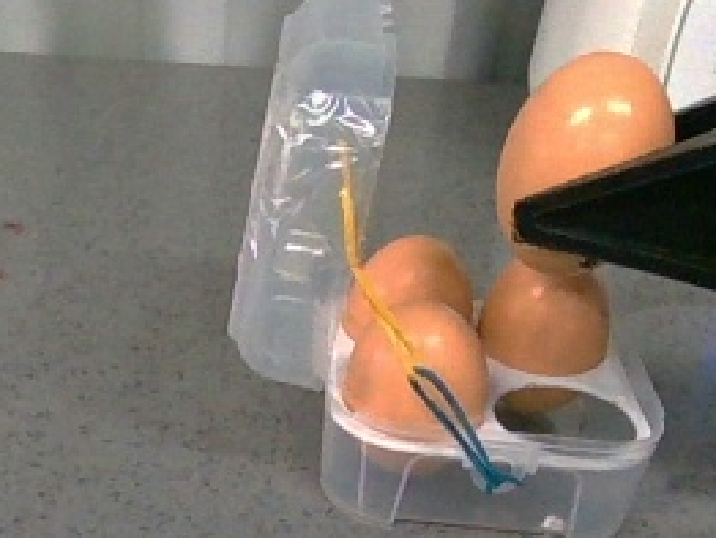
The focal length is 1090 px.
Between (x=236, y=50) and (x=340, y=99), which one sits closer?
(x=340, y=99)

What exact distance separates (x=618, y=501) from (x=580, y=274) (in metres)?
0.072

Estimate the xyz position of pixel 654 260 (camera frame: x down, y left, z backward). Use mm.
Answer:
(-1, -73, -287)

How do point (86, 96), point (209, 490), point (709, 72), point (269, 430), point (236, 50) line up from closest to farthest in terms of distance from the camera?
point (209, 490) → point (269, 430) → point (709, 72) → point (86, 96) → point (236, 50)

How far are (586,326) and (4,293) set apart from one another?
0.749ft

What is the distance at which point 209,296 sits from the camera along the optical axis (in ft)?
1.485

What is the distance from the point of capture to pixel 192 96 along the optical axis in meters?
0.707

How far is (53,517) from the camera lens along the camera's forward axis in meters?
0.310

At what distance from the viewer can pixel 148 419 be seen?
364mm

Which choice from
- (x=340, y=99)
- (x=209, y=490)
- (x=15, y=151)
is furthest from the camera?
(x=15, y=151)

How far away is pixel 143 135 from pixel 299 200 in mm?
359

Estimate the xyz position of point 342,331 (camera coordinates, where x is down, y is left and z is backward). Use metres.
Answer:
(0.019, 0.005, -0.329)

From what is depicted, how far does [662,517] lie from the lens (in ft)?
1.150

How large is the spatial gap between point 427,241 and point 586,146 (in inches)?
3.29

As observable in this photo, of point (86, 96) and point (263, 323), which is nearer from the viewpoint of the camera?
point (263, 323)

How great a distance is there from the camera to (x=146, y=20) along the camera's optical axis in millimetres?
758

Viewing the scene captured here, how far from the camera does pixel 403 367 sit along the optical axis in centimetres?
31.2

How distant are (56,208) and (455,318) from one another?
26.1 centimetres

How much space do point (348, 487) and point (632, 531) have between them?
9.0cm

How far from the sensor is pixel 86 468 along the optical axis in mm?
333

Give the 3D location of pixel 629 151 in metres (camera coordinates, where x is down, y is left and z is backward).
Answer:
(-0.029, -0.068, -0.293)

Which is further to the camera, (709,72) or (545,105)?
(709,72)

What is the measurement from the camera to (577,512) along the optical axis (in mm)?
325
